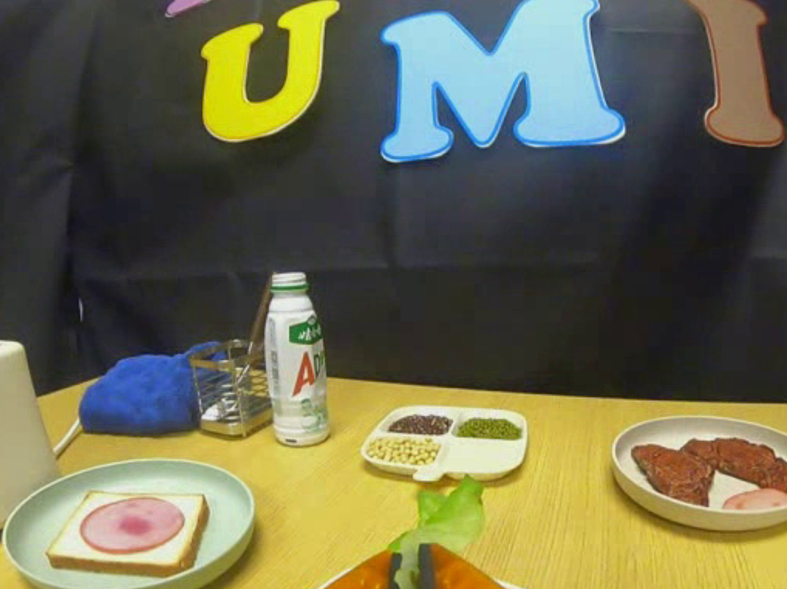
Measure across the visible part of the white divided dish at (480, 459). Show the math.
Physical size ≈ 16.8 cm
Edges: (362, 443), (528, 443)
Apparent size = 528 − 362 = 166 px
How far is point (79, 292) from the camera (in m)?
1.051
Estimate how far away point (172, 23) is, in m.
0.820
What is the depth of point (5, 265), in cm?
88.7
